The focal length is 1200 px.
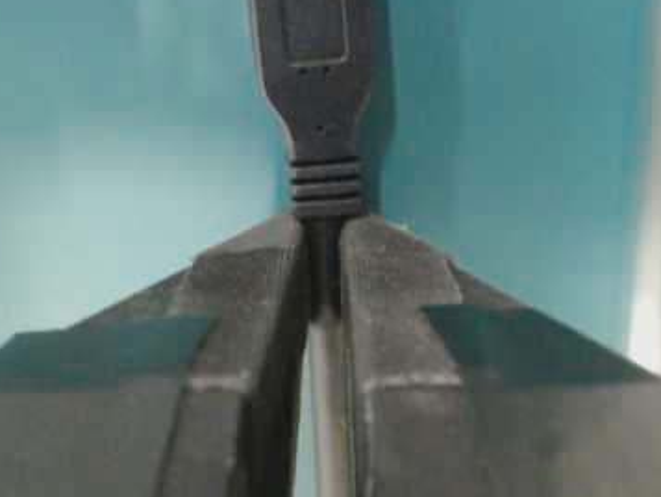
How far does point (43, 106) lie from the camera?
0.158 metres

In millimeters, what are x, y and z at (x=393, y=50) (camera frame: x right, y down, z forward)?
(8, -25, 153)

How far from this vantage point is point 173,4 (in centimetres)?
15.1

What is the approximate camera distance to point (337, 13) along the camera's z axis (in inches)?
6.05

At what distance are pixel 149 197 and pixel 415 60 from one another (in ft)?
0.134

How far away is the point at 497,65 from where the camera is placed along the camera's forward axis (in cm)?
15.4

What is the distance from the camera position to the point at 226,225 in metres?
0.166

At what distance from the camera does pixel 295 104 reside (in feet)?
0.512

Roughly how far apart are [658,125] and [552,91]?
0.046ft

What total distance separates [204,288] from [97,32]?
2.06 inches

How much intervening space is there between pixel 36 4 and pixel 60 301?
0.139 feet

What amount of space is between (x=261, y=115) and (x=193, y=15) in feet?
0.052

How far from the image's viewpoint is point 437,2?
0.150 meters

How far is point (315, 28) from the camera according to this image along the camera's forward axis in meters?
0.154

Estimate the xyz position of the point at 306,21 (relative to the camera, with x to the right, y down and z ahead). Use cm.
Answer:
(-0.3, -2.9, 15.4)

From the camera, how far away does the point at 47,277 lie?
16.9 cm

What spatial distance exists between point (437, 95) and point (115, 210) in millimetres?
47

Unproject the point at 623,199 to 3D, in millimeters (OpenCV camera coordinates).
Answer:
(39, -7, 161)
